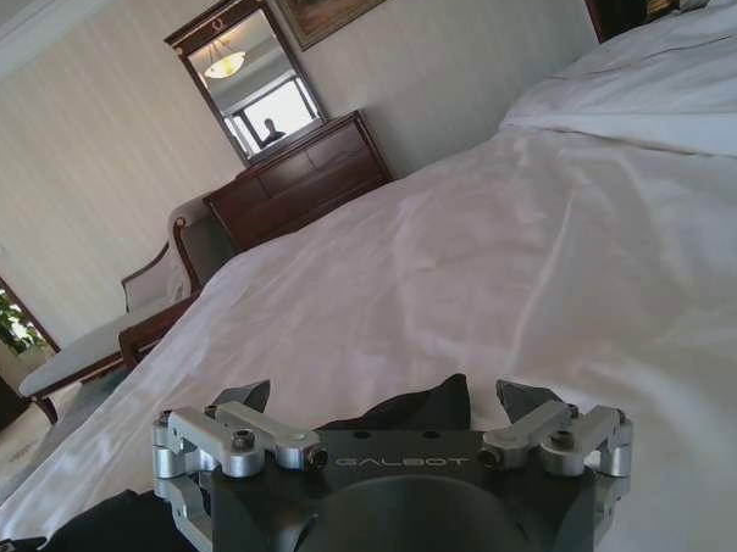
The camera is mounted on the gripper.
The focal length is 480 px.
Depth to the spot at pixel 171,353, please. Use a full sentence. The camera sees the spot at pixel 171,353 at a depth of 975 millimeters.
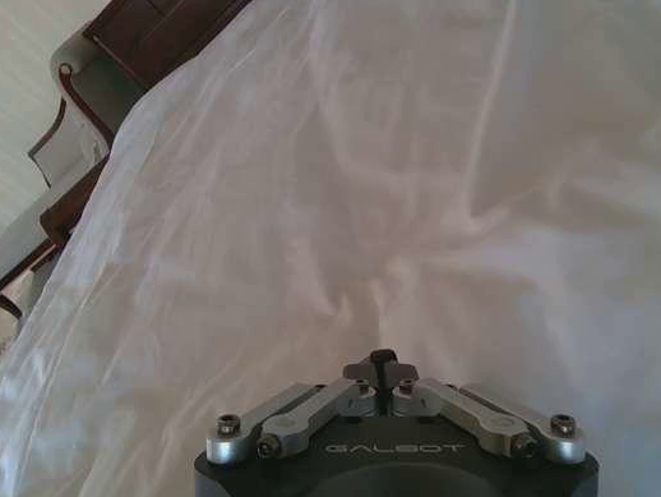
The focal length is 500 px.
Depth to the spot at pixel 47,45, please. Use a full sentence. The camera sees the spot at pixel 47,45 at a depth of 3229 millimeters.
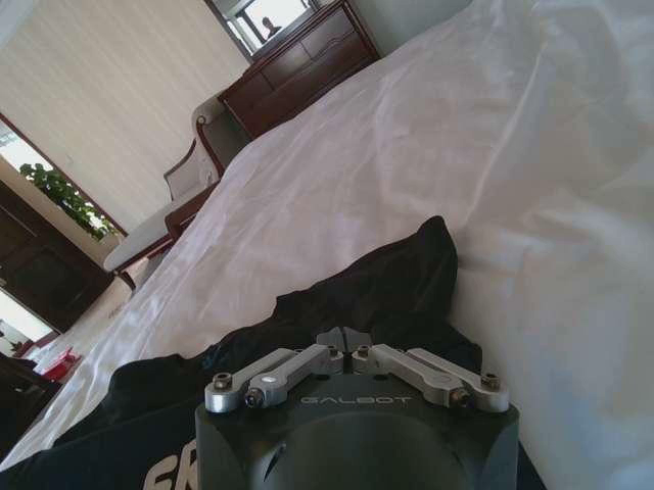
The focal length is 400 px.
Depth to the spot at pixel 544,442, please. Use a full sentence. The camera sees the spot at pixel 544,442 at a depth of 195 millimeters.
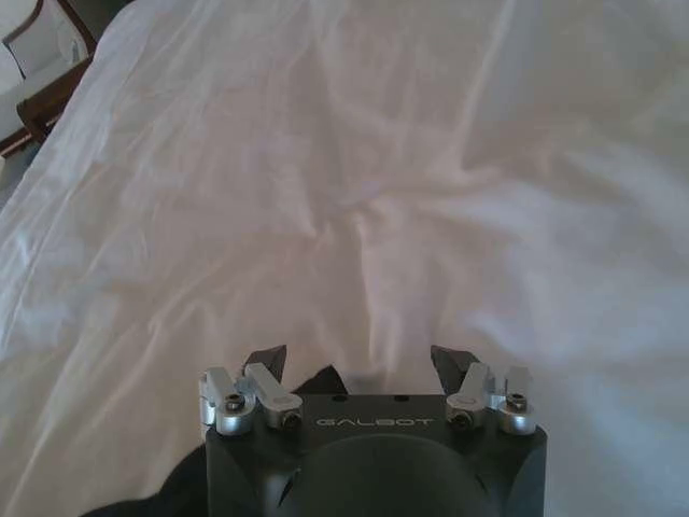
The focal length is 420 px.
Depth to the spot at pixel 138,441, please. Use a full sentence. The camera sees the spot at pixel 138,441 at a depth of 287 millimeters.
